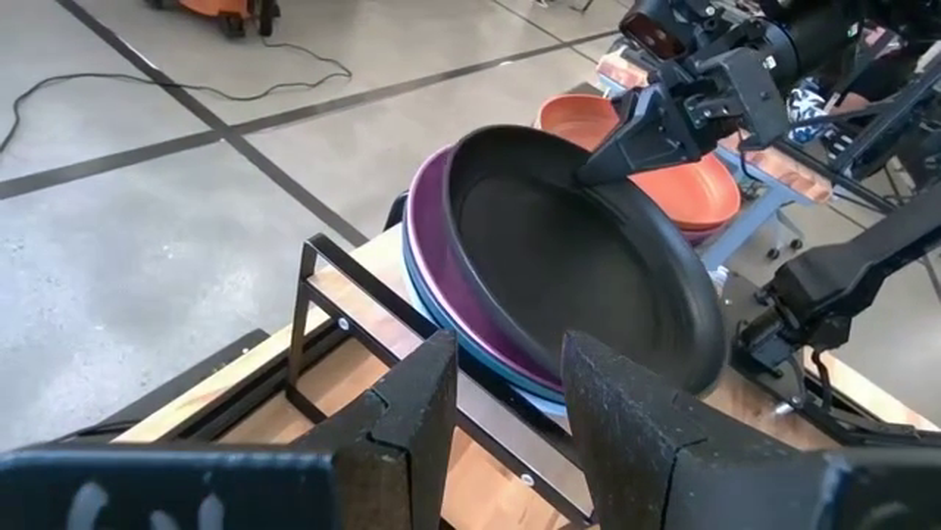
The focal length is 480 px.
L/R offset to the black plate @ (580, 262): 6.1 centimeters to the right
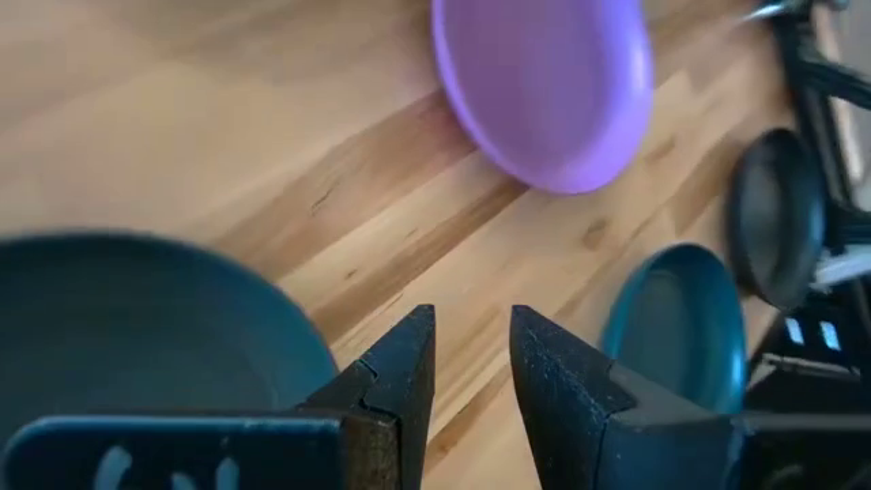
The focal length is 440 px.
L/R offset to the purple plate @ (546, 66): 6.7 centimeters to the right
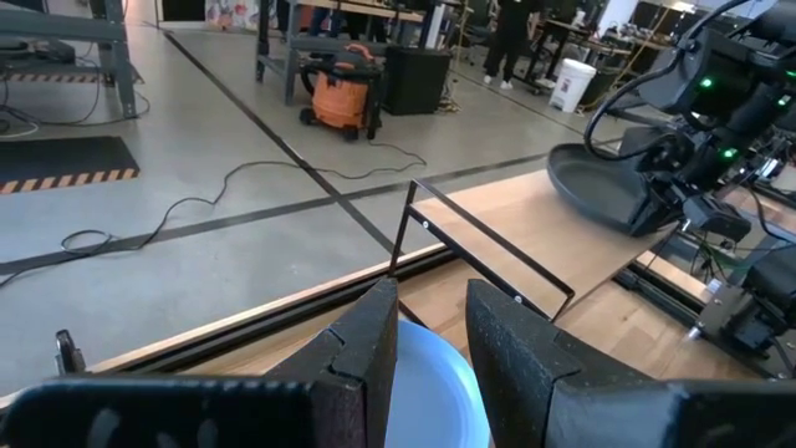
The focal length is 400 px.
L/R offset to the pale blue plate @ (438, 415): 2.8 centimeters to the right
